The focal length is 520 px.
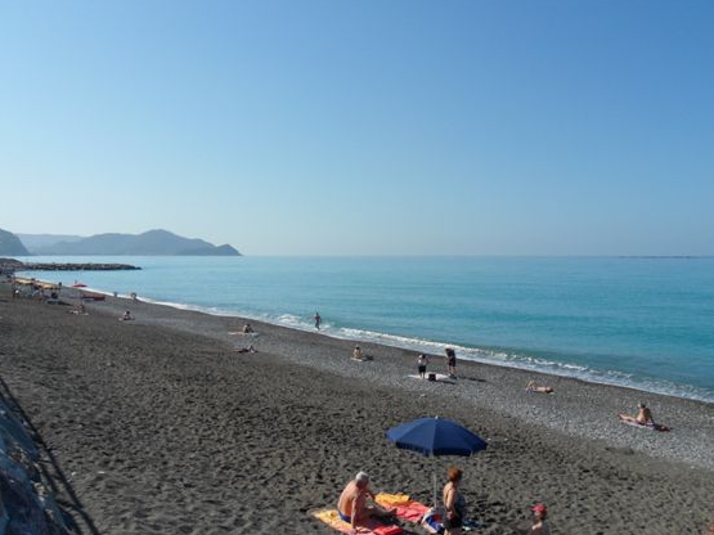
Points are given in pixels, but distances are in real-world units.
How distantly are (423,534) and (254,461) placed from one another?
13.2 feet

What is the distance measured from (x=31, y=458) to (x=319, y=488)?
15.7ft

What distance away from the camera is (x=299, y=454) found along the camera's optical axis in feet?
37.5

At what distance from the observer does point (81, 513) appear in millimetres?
7124

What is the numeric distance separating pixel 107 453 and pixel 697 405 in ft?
73.8

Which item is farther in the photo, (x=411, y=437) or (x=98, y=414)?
(x=98, y=414)

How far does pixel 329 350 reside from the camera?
31.4 m

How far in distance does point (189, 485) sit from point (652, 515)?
28.2ft

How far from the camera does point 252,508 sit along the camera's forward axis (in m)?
8.40

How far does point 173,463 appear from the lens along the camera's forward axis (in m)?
9.80

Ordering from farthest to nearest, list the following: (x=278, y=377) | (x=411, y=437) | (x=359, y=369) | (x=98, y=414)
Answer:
(x=359, y=369) > (x=278, y=377) > (x=98, y=414) > (x=411, y=437)

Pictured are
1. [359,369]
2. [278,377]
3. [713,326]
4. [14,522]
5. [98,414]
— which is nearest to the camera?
[14,522]

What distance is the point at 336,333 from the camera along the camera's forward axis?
40.9 metres

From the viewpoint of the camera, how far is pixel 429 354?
1261 inches

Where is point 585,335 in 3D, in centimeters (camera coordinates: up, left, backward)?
(-542, -1822, -4119)

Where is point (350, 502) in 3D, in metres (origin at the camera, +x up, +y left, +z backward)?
(-3.72, 0.10, -8.23)

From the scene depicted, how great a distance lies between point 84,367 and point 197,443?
26.3 ft

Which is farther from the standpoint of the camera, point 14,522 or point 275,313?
point 275,313

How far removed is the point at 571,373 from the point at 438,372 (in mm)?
8009

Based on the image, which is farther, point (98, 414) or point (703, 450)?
point (703, 450)

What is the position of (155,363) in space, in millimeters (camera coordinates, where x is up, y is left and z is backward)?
(-3736, 7828, -20218)

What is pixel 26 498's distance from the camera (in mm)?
5936

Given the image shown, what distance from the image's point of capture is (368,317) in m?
52.6
